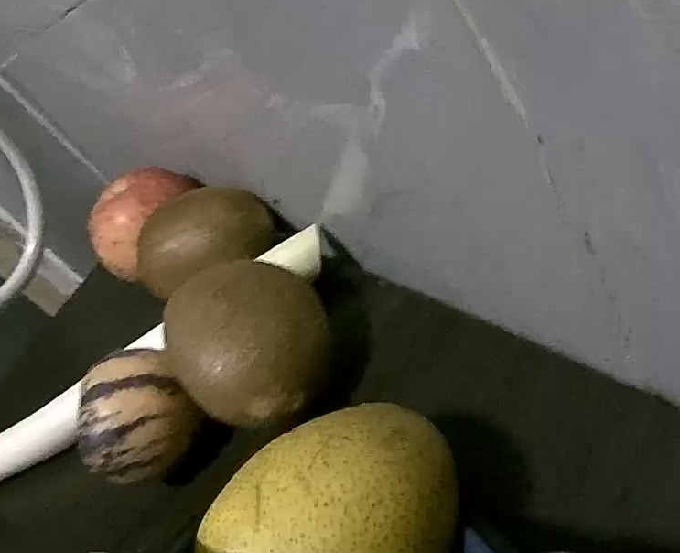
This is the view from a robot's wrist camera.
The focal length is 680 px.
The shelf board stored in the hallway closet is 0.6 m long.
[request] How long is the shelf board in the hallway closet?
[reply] 0.6 m
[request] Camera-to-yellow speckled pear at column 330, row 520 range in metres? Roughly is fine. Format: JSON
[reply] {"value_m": 0.11}
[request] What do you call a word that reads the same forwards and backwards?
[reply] It is called a palindrome.
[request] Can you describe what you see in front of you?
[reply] I see several round fruit-like items in red, brown, striped tan and speckled yellow, along with a long white stalk-like object, on a dark surface beside a grey wall.
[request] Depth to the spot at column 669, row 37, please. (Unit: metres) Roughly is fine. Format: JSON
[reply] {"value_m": 0.08}
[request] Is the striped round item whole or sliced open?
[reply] It looks whole.
